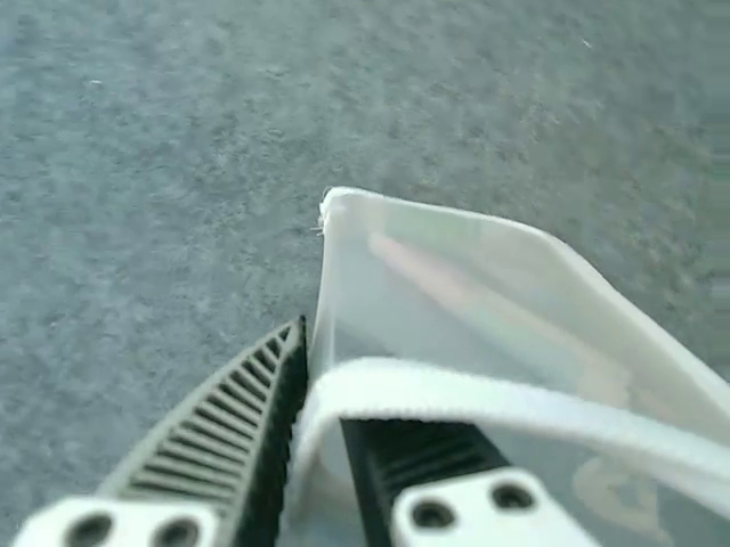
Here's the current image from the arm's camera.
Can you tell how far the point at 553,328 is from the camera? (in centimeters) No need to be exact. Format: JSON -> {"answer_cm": 26}
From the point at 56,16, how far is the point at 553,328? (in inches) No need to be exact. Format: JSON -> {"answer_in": 13}
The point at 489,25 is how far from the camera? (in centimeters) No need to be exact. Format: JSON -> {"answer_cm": 30}
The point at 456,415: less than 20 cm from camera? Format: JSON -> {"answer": true}
